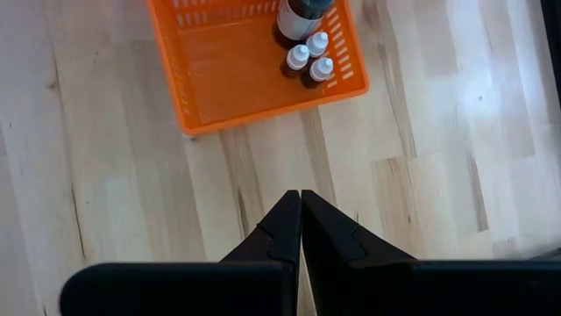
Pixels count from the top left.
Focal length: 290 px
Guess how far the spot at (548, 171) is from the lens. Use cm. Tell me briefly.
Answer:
About 34.3 centimeters from the camera.
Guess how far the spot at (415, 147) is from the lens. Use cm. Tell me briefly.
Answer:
About 30.5 centimeters from the camera.
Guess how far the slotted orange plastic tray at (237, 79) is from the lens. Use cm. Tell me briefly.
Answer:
About 26.5 centimeters from the camera.
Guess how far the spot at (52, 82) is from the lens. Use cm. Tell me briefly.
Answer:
About 23.3 centimeters from the camera.
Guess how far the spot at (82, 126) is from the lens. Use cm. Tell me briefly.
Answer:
About 23.7 centimeters from the camera.
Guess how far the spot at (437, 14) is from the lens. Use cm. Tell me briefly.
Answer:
About 31.9 centimeters from the camera.
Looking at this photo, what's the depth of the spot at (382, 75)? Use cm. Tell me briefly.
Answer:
I'd estimate 30.1 centimeters.
